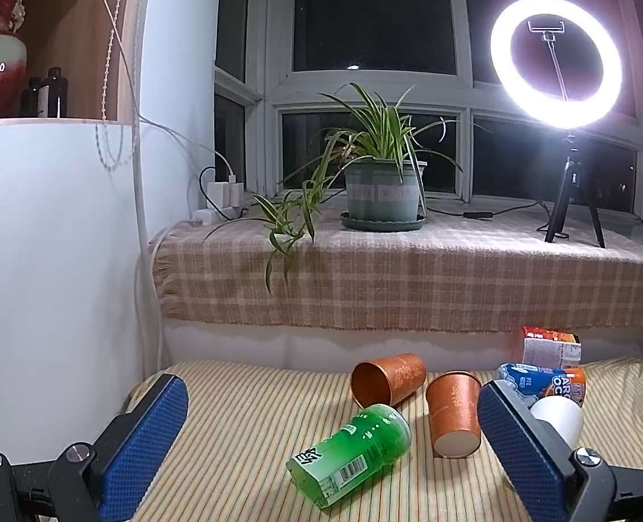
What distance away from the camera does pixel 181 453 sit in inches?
13.02

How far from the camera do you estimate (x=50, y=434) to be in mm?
287

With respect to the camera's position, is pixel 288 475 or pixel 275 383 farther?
pixel 275 383

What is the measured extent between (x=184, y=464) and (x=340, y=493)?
17.9 cm

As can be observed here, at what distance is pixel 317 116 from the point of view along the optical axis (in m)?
1.163

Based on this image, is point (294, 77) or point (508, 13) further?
point (294, 77)

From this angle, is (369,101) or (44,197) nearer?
(44,197)

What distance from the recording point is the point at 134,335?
491 millimetres

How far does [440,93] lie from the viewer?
1.043 m

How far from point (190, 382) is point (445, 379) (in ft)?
1.171

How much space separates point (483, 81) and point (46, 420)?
1.424 m

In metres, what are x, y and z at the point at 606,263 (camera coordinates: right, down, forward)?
(0.456, -0.004, 0.425)

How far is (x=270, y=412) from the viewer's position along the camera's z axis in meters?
0.408

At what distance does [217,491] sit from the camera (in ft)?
0.922

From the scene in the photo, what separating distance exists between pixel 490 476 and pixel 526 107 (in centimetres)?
56.4

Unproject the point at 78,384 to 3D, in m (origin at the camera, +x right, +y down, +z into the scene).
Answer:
(-0.317, 0.154, 0.354)

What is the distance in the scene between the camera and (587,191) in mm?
475

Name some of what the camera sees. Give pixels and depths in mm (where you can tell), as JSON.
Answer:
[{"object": "green cup", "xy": [353, 455], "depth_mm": 276}, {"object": "white wall", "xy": [15, 290]}]
